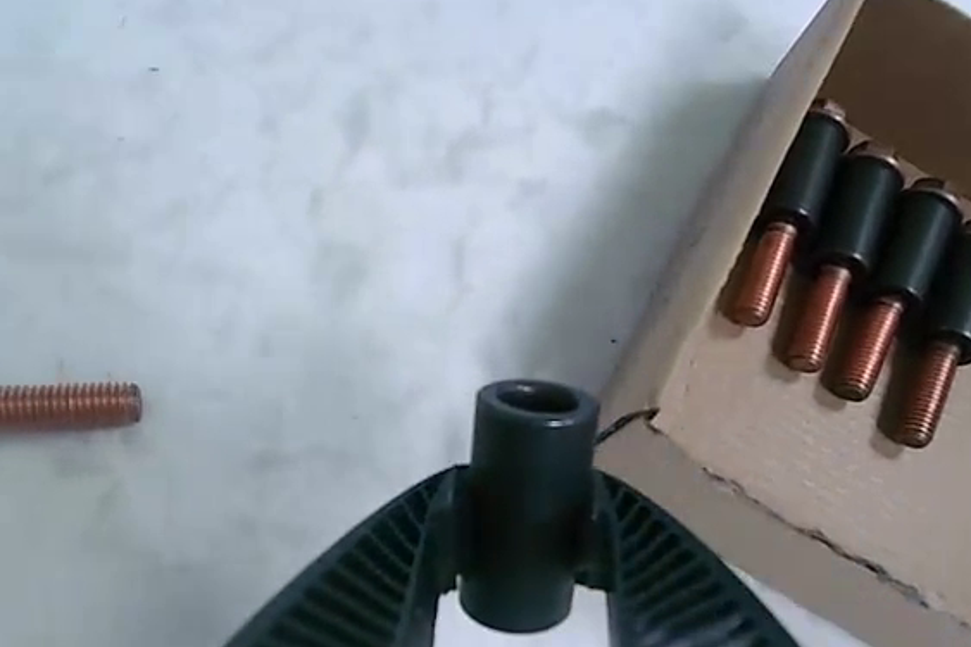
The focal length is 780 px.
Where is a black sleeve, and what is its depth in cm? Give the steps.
Pixel: (519, 549)
Opposite edges: (516, 631), (539, 380)
Size in the image = √((539 - 516)² + (631 - 380)²) = 252 px
True size ≈ 4.2 cm
Distance from the camera = focal length · true size / size in the image = 780 · 4.2 / 252 = 13.0 cm
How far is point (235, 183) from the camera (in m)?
0.193
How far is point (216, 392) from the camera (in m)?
0.176
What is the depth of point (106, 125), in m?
0.191
